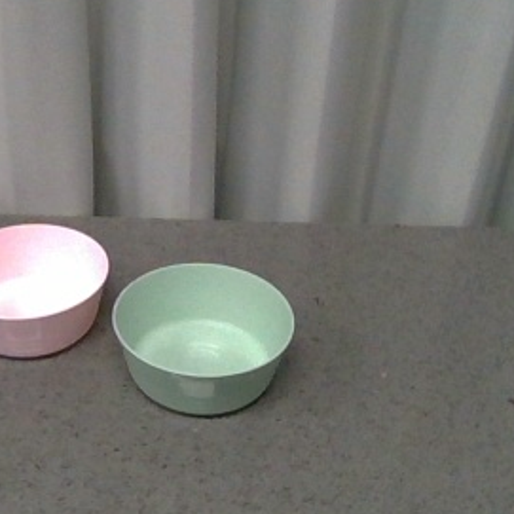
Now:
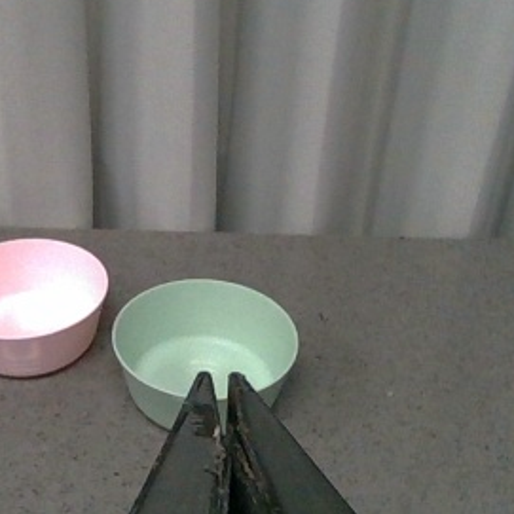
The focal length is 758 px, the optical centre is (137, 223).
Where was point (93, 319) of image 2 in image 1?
[94, 302]
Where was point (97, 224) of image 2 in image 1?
[98, 211]
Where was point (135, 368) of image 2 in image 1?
[136, 348]
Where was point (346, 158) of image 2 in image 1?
[342, 147]
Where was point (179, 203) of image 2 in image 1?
[178, 191]
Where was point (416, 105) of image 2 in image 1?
[412, 94]
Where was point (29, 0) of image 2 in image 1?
out of view
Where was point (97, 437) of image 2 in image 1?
[98, 414]
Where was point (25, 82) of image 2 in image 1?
[27, 71]
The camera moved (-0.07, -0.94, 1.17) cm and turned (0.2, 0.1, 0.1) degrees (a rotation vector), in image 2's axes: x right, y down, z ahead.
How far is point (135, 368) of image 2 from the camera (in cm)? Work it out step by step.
In image 1: (136, 348)
Lens distortion: small
Corrected for the turn = (136, 348) rotated by (-0.2, -0.1, -0.1) degrees = (135, 351)
Disparity in y = 351 − 368 = -17 px
Pixels from centre = 351 − 223 = 128 px
Depth = (focal length × move down − pixels from centre × move ahead) / disparity = (758 × (-0.94) − 128 × 1.17) / (-17) = (-712.52 − 149.76) / (-17) = -862.28 / (-17) = 50.7 cm
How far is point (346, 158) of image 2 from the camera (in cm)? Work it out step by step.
In image 1: (342, 147)
Lens distortion: small
Corrected for the turn = (342, 147) rotated by (-0.2, -0.1, -0.1) degrees = (340, 149)
Disparity in y = 149 − 158 = -9 px, too small to triangulate
Estimated depth ≈ 68.4 cm
